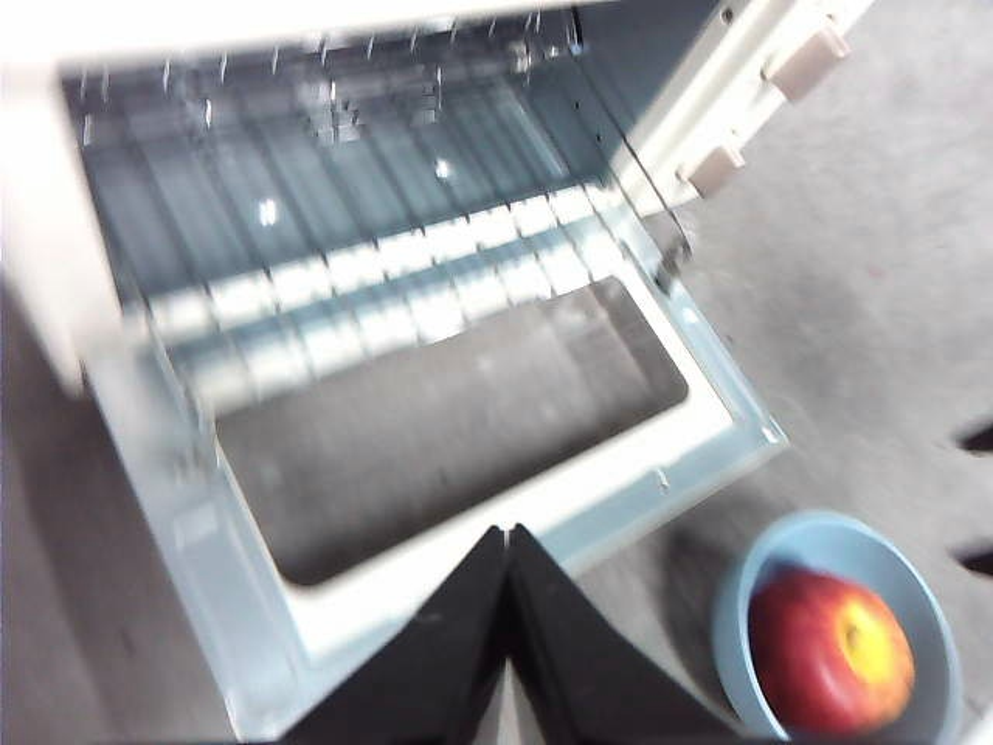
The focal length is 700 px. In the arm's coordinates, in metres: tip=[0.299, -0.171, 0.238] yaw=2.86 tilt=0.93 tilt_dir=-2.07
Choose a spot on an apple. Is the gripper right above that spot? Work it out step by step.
Apple: pixel (832, 658)
Where the gripper would land: (369, 695)
Error right in the image ≈ 0.195 m
Error up in the image ≈ 0.015 m
Image right, in the arm's axes = (cos(yaw), sin(yaw)) = (cos(2.86), sin(2.86)) = (-0.961, 0.278)
Image up, in the arm's axes = (-sin(yaw), cos(yaw)) = (-0.278, -0.961)
Move = error right * image right + error up * image up = 0.195 * (-0.961, 0.278) + 0.015 * (-0.278, -0.961) = (-0.192, 0.040) m
New position = tip + move = (0.299, -0.171) + (-0.192, 0.040) = (0.107, -0.131) m
Distance to move = sqrt((-0.192)^2 + 0.040^2) = 0.196 m
Lined up (within 0.02 m)? 0.196 >= 0.02, so no
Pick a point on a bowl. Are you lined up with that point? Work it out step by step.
Bowl: pixel (826, 542)
Where the gripper would land: (369, 695)
Error right in the image ≈ 0.220 m
Error up in the image ≈ 0.074 m
Image right, in the arm's axes = (cos(yaw), sin(yaw)) = (cos(2.86), sin(2.86)) = (-0.961, 0.278)
Image up, in the arm's axes = (-sin(yaw), cos(yaw)) = (-0.278, -0.961)
Move = error right * image right + error up * image up = 0.220 * (-0.961, 0.278) + 0.074 * (-0.278, -0.961) = (-0.232, -0.010) m
New position = tip + move = (0.299, -0.171) + (-0.232, -0.010) = (0.067, -0.181) m
Distance to move = sqrt((-0.232)^2 + (-0.010)^2) = 0.232 m
Lined up (within 0.02 m)? 0.232 >= 0.02, so no
